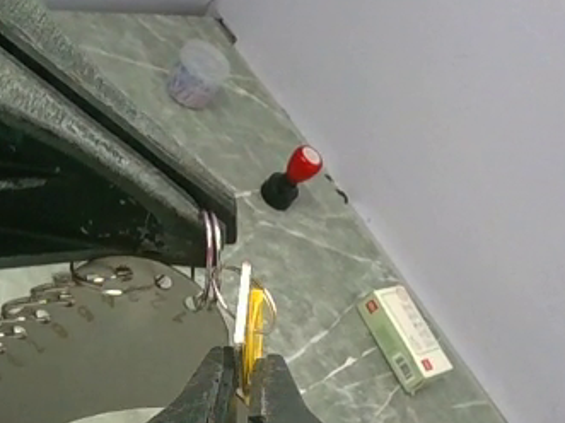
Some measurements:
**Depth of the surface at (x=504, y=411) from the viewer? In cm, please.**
approximately 80.3 cm

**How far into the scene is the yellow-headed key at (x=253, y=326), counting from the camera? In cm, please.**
approximately 14.0 cm

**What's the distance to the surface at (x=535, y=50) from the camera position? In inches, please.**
approximately 28.0 in

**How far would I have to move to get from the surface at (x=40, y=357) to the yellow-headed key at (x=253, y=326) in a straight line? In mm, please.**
approximately 64 mm

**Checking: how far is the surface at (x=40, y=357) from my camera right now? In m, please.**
approximately 0.168 m

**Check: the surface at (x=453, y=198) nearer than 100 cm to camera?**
yes

